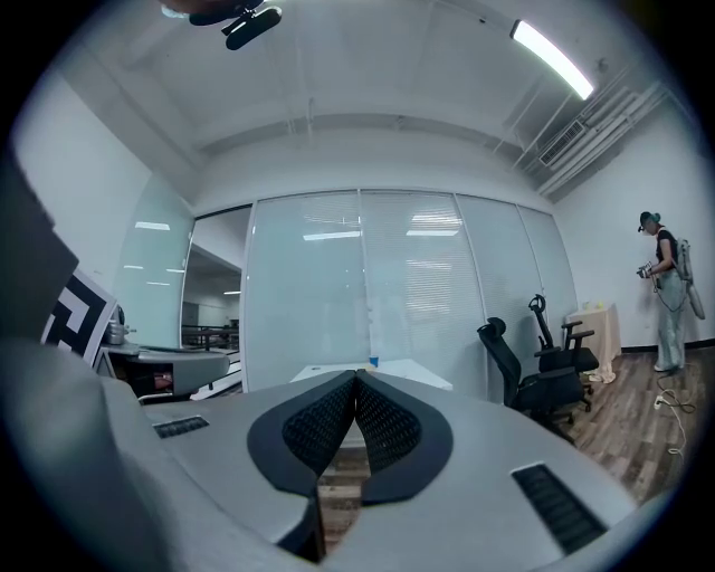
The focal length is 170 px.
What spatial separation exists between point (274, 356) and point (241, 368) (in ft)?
1.040

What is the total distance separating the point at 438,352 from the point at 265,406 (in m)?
1.496

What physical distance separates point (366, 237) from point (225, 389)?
296.1cm

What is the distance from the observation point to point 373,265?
1400 mm

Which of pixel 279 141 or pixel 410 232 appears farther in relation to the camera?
pixel 279 141

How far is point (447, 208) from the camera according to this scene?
155.9cm

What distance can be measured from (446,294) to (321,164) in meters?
1.848

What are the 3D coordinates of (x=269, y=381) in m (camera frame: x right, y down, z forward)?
(-0.726, 0.782, 1.164)

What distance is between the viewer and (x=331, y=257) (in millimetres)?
1395

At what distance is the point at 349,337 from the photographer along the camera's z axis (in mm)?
1273

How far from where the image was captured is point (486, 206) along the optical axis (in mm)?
1611

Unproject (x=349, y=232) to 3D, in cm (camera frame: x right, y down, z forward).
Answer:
(-9.0, -46.3, 145.0)

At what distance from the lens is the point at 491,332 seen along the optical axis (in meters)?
1.088

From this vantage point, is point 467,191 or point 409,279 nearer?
point 409,279

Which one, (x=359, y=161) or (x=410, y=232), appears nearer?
(x=410, y=232)

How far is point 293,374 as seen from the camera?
1189 mm

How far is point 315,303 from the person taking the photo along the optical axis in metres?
1.313
